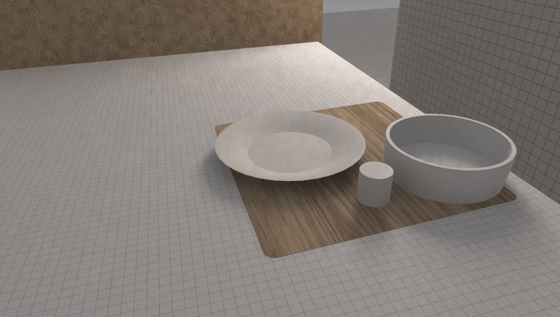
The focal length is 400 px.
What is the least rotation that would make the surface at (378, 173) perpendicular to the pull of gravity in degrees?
0
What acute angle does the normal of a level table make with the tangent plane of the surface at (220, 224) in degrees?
90
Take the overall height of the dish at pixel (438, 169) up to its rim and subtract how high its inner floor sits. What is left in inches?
1.7
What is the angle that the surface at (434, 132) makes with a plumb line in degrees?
4
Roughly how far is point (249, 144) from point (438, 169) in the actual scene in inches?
10.3
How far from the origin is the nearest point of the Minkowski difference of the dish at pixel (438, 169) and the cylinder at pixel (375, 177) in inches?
0.8
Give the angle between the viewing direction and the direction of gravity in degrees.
60
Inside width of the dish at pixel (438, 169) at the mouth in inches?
5.5
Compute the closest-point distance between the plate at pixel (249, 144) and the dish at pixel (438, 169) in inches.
1.0
